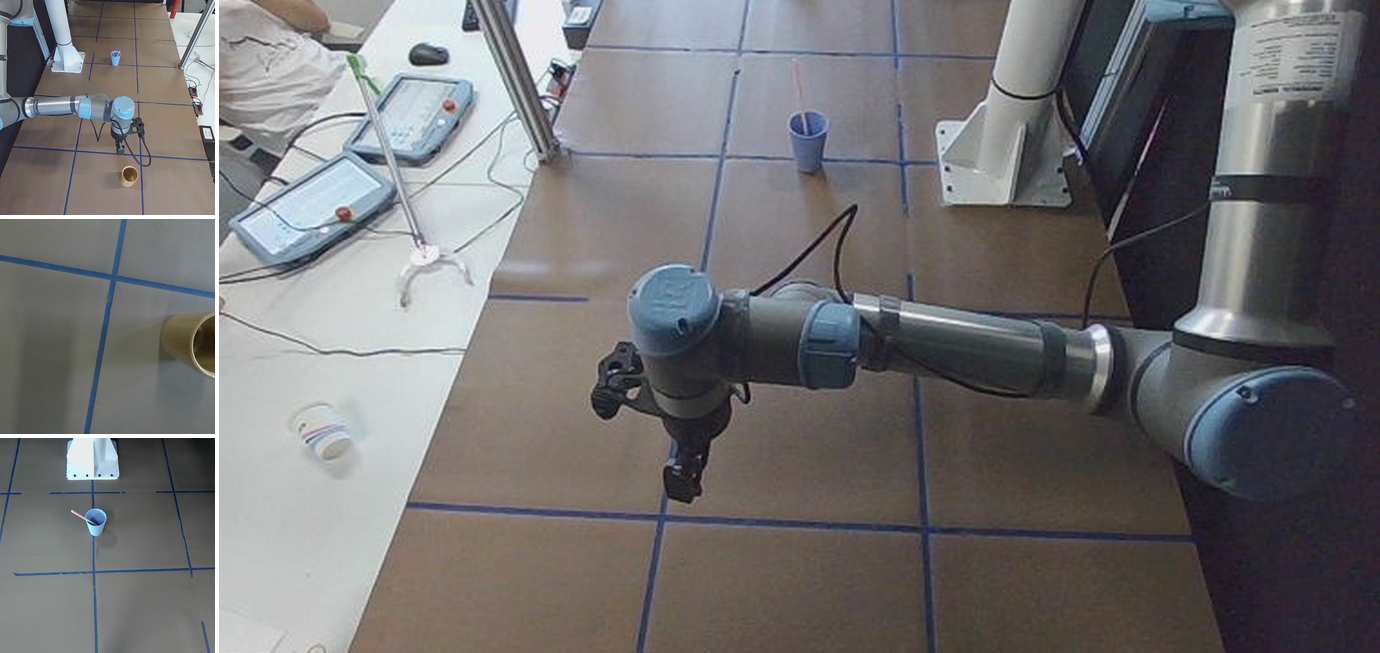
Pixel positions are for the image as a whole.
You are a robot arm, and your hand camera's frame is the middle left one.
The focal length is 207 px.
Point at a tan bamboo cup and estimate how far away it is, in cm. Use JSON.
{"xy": [214, 344], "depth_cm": 33.1}
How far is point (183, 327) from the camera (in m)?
0.282
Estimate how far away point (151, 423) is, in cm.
37.8
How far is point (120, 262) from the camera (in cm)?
36.4
